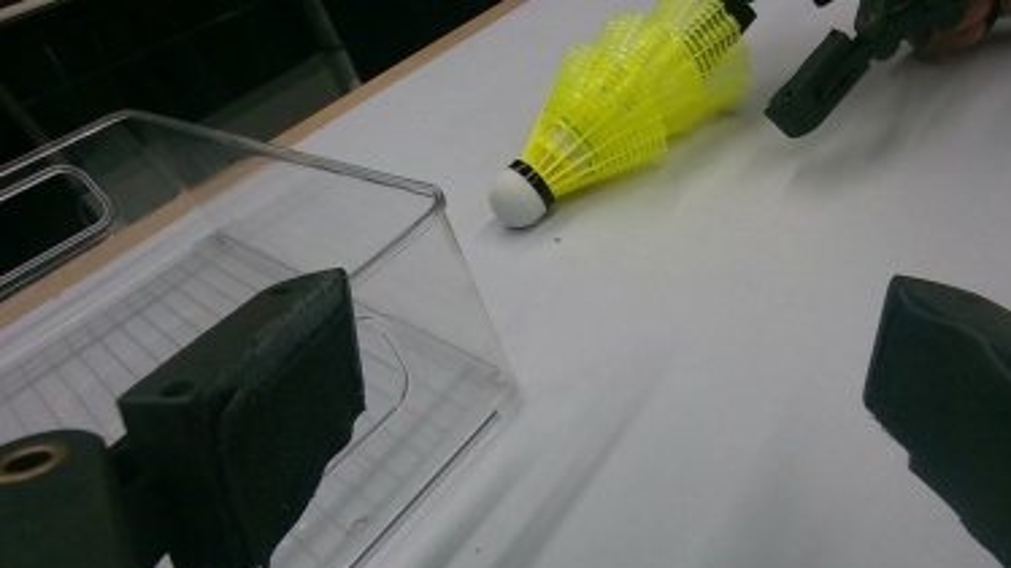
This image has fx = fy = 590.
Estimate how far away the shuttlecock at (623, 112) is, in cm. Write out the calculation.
Actual span ≈ 6.2 cm
Edge pixels: (577, 49), (657, 158)
Apparent span = √((657 - 577)² + (158 - 49)²) = 135 px
Distance = focal length · actual span / apparent span = 590 · 6.2 / 135 = 27.1 cm
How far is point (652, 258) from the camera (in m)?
0.24
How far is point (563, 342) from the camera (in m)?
0.22
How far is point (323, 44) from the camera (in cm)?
174.2
